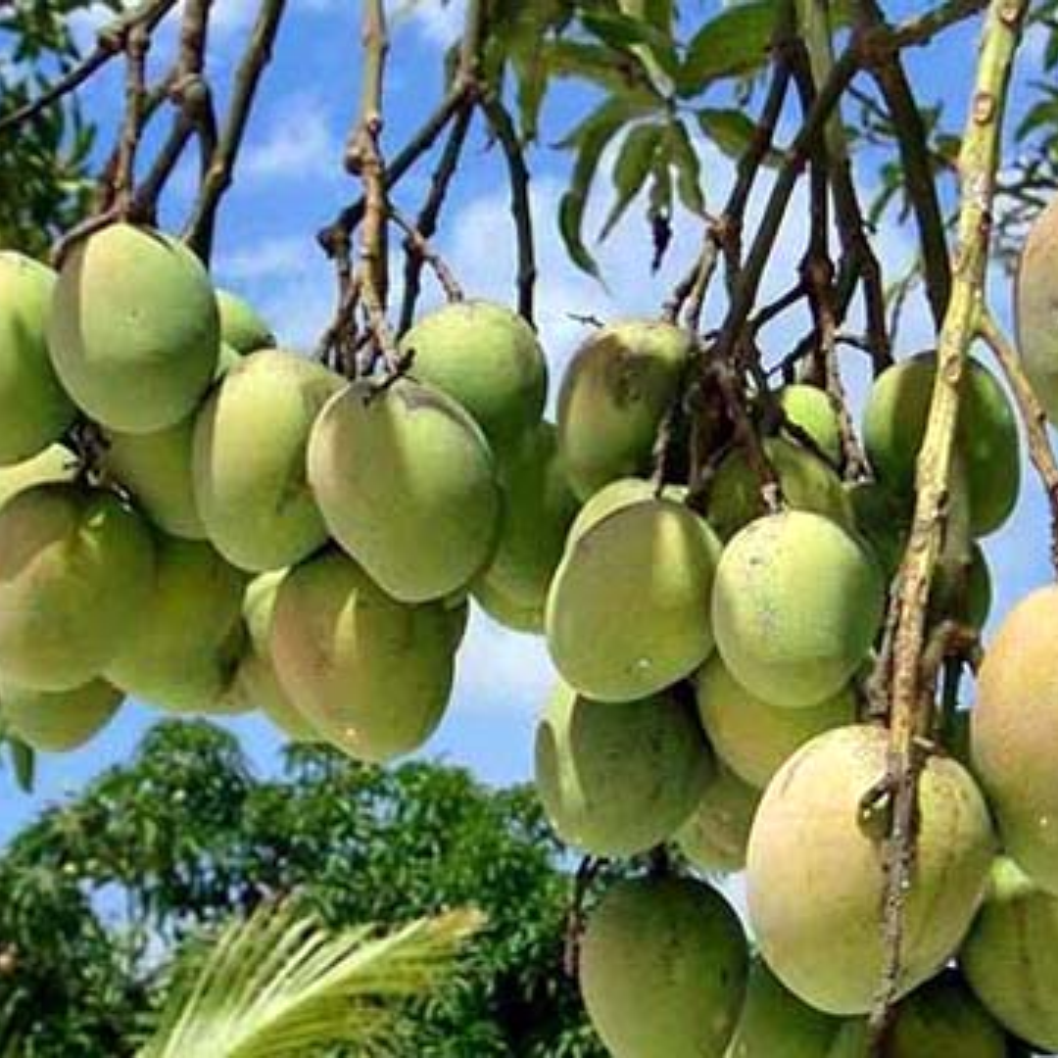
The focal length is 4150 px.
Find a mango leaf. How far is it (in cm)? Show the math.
Location: (586, 171)
Edge pixels: (571, 263), (615, 98)
Size in pixels = √((615 - 571)² + (263 - 98)²) = 171 px
True size ≈ 10.1 cm
Distance = focal length · true size / size in pixels = 4150 · 10.1 / 171 = 245.1 cm
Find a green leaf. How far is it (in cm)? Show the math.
Location: (633, 168)
Edge pixels: (603, 236), (650, 121)
Size in pixels = √((650 - 603)² + (236 - 121)²) = 124 px
True size ≈ 7.3 cm
Distance = focal length · true size / size in pixels = 4150 · 7.3 / 124 = 244.3 cm
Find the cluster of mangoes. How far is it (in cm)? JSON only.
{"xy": [192, 506], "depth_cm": 172.2}
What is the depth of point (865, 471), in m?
1.650
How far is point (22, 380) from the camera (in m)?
1.714
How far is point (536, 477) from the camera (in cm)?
171.4
